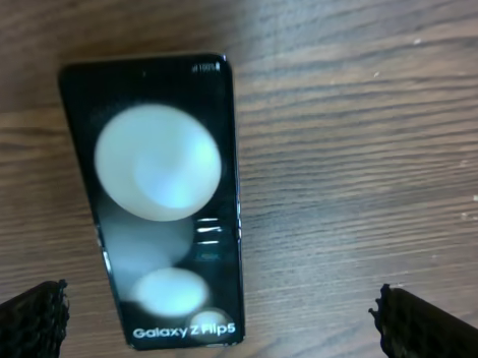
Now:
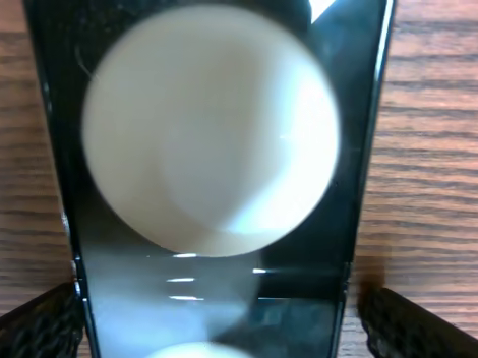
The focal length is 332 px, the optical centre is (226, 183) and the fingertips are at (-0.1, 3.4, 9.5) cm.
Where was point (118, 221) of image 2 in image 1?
[117, 206]
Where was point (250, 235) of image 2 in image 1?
[185, 208]
